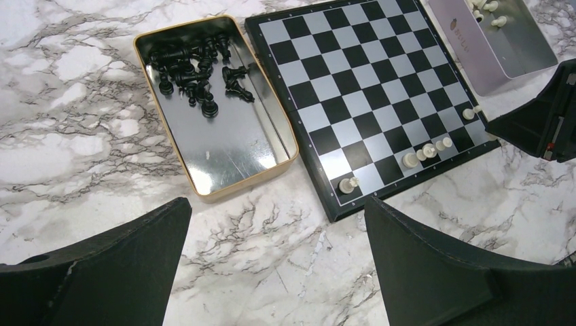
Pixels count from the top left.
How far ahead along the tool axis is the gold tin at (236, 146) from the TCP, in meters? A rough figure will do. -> 0.16 meters.
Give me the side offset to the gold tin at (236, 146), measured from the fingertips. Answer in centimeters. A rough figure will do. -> 6 centimeters to the left.
